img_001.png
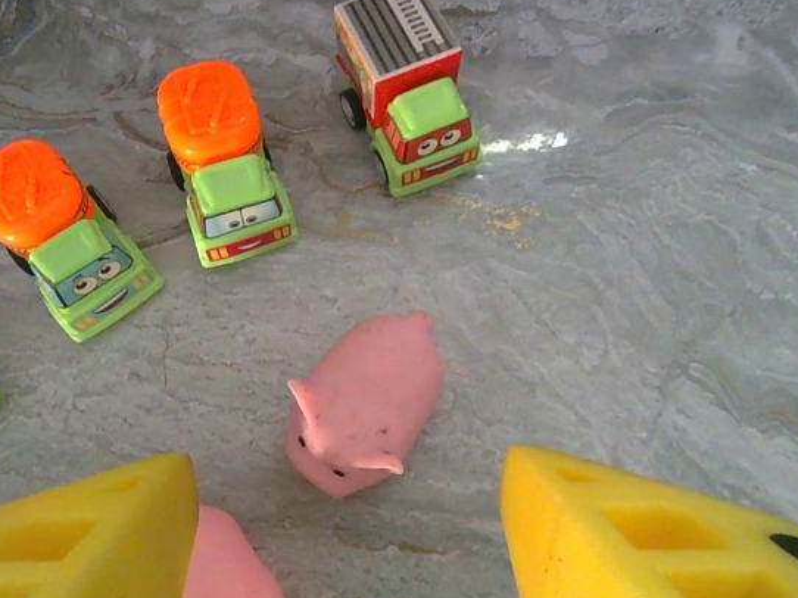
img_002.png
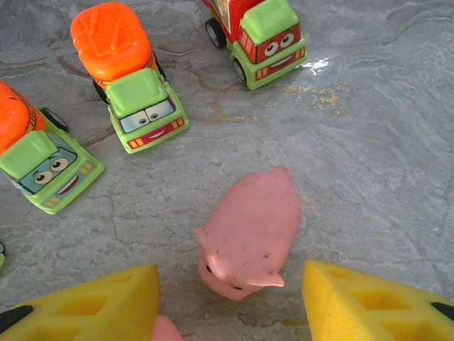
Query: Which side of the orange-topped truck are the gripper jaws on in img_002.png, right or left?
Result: Right.
